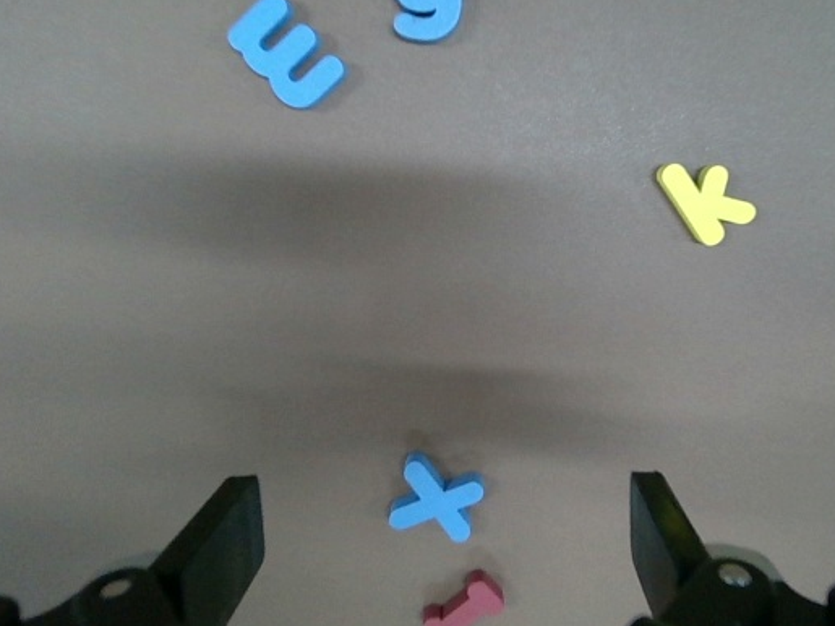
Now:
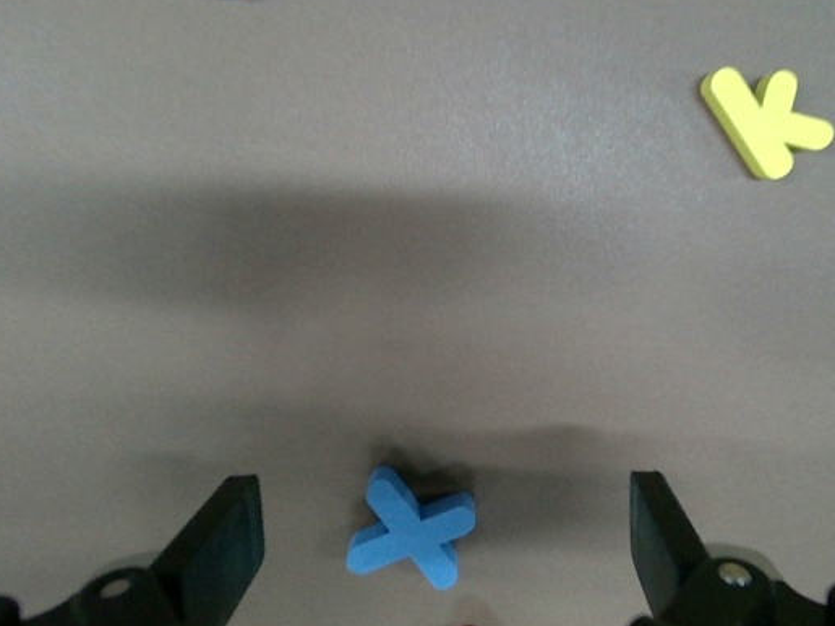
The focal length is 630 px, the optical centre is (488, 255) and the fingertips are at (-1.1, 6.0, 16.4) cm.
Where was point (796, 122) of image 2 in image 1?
[727, 203]
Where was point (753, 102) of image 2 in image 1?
[694, 189]
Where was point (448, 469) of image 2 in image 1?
[463, 453]
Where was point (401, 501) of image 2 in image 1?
[429, 477]
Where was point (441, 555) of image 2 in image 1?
[458, 517]
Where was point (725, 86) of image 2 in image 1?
[673, 177]
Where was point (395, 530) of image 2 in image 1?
[425, 498]
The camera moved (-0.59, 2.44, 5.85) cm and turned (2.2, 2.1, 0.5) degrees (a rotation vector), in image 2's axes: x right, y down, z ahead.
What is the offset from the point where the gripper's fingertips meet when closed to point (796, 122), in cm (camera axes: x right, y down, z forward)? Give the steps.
Same point in image 1: (727, 203)
Lens distortion: small
Without the rotation = (727, 203) rotated by (-2.2, -2.1, -0.5) degrees = (700, 226)
Disparity in y = 226 - 122 = 104 px
Pixels from centre = 226 - 255 = -29 px
Depth = (focal length * move down - pixels from centre * move ahead) / disparity = (630 * 2.44 - (-29) * 5.85) / 104 = (1537.2 - (-169.65)) / 104 = 1706.85 / 104 = 16.4 cm
Right of the camera = (x - centre x) * depth / focal length = (796 - 488) * 16.4 / 630 = 8.0 cm
Down from the camera = (y - centre y) * depth / focal length = (122 - 255) * 16.4 / 630 = -3.5 cm
Offset = (right, down, depth) - fingertips = (8.0, -3.5, 16.4) - (-1.1, 6.0, 16.4) = (9.1, -9.5, 0.0) cm
Between the fingers? no
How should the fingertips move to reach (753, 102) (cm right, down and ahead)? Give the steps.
Same point in image 1: (694, 189)
Lens distortion: small
Without the rotation = (694, 189) rotated by (-2.2, -2.1, -0.5) degrees = (668, 212)
Disparity in y = 212 - 102 = 110 px
Pixels from centre = 212 - 255 = -43 px
Depth = (focal length * move down - pixels from centre * move ahead) / disparity = (630 * 2.44 - (-43) * 5.85) / 110 = (1537.2 - (-251.55)) / 110 = 1788.75 / 110 = 16.3 cm
Right of the camera = (x - centre x) * depth / focal length = (753 - 488) * 16.3 / 630 = 6.9 cm
Down from the camera = (y - centre y) * depth / focal length = (102 - 255) * 16.3 / 630 = -4.0 cm
Offset = (right, down, depth) - fingertips = (6.9, -4.0, 16.3) - (-1.1, 6.0, 16.4) = (8.0, -10.0, -0.1) cm
Between the fingers? no
